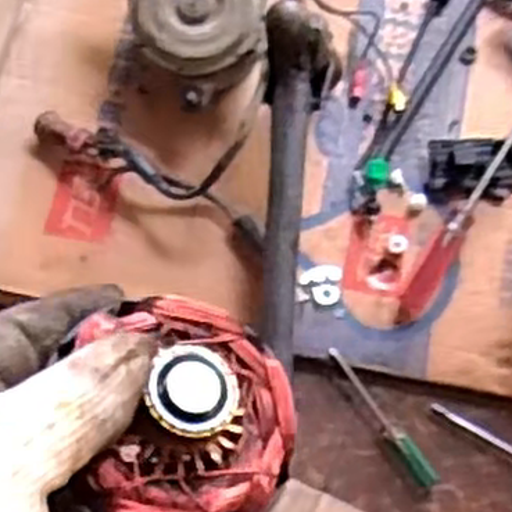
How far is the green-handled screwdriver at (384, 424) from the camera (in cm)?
73.4
